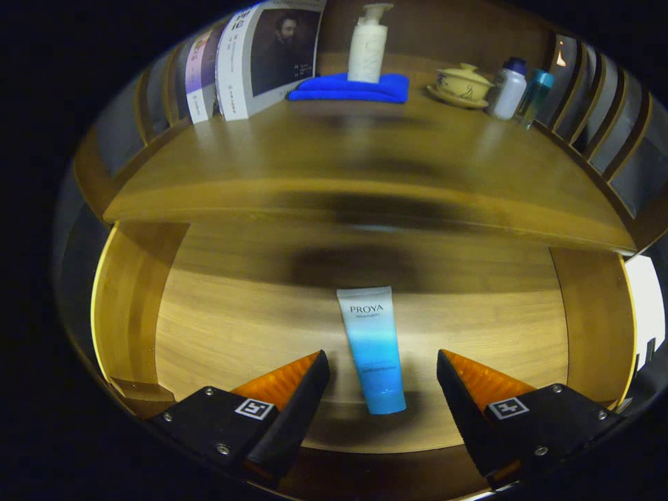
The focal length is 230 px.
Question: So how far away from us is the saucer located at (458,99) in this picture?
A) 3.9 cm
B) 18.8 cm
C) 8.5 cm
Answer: B

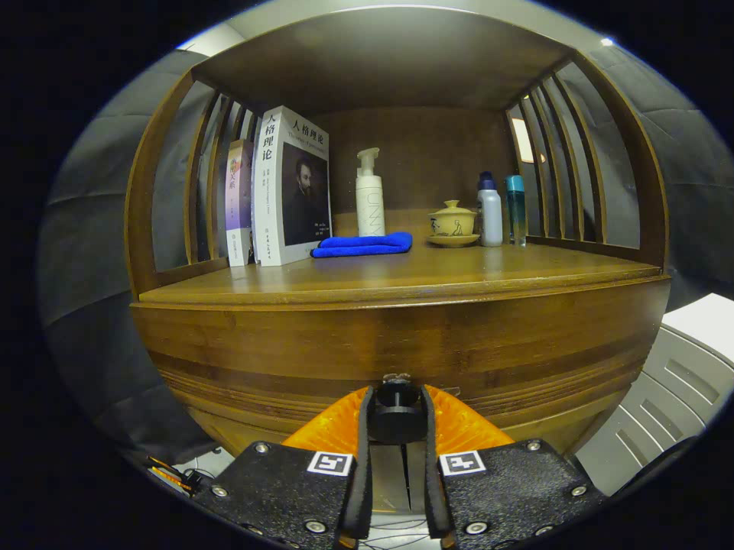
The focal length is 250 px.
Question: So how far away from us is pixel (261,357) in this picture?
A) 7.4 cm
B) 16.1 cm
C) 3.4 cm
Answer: B

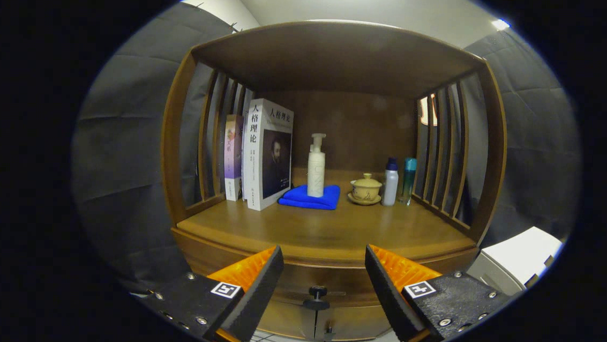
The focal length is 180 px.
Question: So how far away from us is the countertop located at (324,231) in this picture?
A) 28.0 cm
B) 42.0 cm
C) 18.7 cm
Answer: A

